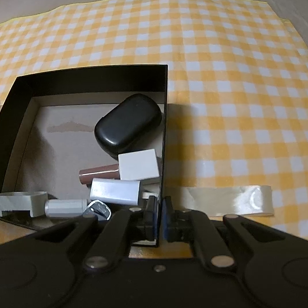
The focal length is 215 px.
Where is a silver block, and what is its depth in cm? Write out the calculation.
Pixel: (115, 192)
Opposite edges: (115, 204), (117, 179)
Size in the image = sqrt((117 - 115)**2 + (204 - 179)**2) = 25 px
Real size ~ 2.2 cm
Depth = focal length * real size / size in the image = 215 * 2.2 / 25 = 18.9 cm
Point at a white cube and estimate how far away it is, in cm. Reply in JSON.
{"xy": [138, 165], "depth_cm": 21.3}
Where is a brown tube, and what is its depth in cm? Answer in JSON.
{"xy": [98, 174], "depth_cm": 21.6}
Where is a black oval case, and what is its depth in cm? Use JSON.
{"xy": [128, 125], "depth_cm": 22.6}
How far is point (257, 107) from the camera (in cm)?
26.5
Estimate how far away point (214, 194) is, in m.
0.216
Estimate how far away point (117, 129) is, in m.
0.224
